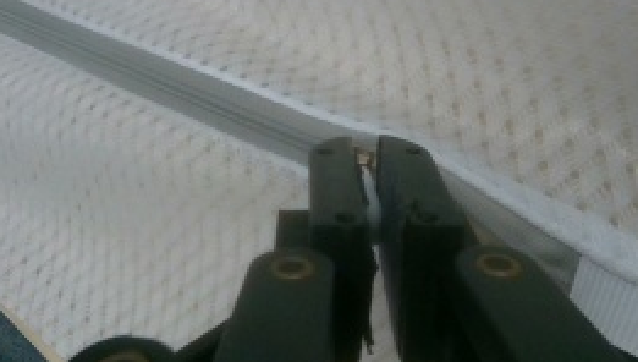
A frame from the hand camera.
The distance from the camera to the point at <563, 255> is eleven centimetres.
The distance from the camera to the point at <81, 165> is nineteen centimetres.
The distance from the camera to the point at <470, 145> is fourteen centimetres.
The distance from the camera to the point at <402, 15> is sixteen centimetres.
